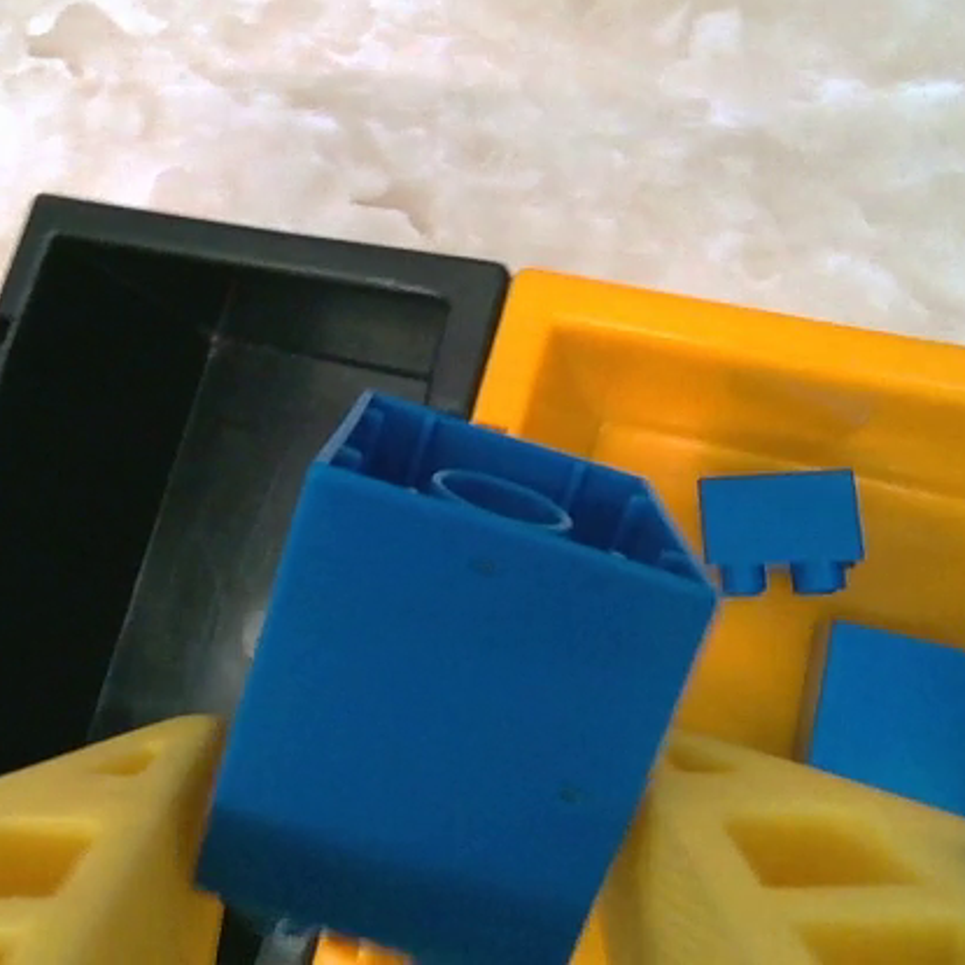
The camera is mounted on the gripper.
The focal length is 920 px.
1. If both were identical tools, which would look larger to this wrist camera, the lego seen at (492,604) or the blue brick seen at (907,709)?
the lego
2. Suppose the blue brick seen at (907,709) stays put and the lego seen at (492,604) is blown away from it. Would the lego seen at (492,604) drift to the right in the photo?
no
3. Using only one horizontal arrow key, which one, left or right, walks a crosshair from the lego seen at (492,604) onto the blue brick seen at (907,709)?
right
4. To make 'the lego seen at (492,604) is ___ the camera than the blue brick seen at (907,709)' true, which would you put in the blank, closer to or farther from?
closer to
